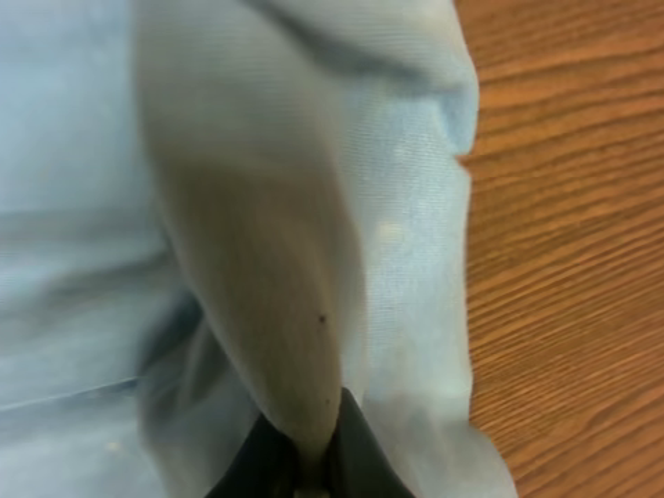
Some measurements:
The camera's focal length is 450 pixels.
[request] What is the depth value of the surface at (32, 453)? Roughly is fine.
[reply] Approximately 13 centimeters.
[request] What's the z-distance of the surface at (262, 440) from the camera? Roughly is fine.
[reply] Maybe 7 centimeters.
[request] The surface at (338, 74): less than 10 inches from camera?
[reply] yes
